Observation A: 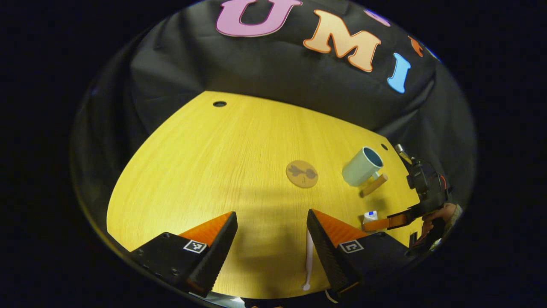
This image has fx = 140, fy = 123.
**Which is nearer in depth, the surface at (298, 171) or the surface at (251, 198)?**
surface at (251, 198)

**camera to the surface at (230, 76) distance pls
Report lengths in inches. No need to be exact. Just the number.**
18

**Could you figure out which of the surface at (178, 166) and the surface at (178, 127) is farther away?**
surface at (178, 127)

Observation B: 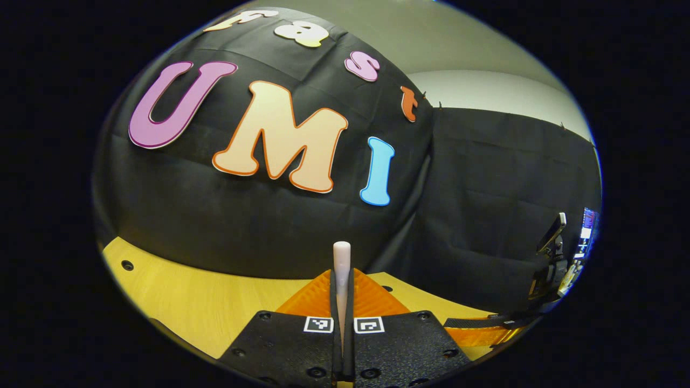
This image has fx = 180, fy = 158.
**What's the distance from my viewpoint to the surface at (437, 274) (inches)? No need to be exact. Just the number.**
28

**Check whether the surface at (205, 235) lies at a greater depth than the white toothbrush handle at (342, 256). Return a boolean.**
True

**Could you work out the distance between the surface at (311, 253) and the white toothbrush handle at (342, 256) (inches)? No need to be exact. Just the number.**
18

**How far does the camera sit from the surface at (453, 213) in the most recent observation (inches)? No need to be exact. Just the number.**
29

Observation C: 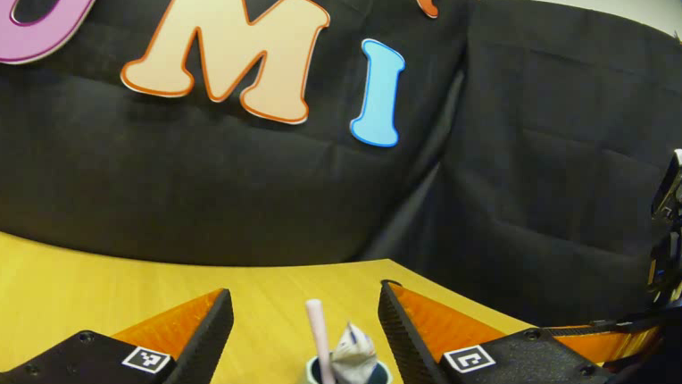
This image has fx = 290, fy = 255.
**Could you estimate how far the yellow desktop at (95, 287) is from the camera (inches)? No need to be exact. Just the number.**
11

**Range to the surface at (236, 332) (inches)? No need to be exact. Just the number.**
14

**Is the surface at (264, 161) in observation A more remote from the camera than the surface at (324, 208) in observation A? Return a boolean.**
True

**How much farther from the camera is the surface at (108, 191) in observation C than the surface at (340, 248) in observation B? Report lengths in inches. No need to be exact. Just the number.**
9

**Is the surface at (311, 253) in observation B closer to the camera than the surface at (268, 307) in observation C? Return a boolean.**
False

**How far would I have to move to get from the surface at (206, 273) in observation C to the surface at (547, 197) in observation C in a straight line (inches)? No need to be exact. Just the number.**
35

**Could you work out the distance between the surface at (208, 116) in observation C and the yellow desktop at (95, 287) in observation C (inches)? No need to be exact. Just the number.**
15

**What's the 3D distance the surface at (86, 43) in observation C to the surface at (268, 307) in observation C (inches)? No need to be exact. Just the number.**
23

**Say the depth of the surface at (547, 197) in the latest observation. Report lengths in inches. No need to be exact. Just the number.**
27

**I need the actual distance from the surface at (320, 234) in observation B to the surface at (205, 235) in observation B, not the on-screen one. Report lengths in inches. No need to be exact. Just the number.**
14

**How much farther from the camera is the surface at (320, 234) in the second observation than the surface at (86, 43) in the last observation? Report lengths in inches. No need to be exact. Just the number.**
12

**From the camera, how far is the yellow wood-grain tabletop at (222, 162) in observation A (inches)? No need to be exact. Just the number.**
11

